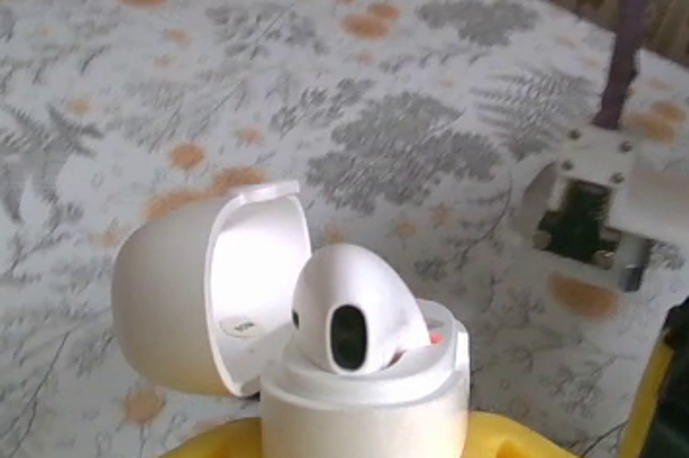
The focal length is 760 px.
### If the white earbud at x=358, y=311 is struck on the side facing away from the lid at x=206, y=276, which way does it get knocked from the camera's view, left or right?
left

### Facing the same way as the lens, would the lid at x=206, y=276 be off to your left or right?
left

